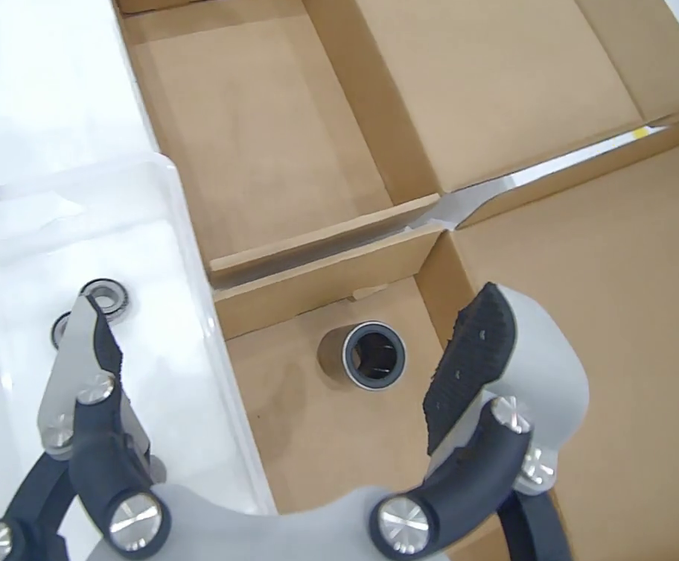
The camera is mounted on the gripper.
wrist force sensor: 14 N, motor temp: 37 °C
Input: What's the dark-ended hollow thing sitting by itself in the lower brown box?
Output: A cylindrical sleeve or bushing
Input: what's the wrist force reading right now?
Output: 14 N
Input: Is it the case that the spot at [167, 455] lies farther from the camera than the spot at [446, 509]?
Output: Yes
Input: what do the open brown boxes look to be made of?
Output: Cardboard
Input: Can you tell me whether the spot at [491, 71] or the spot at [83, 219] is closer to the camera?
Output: The spot at [83, 219]
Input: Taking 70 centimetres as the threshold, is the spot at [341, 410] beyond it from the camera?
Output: No
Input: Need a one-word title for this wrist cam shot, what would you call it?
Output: Sorting
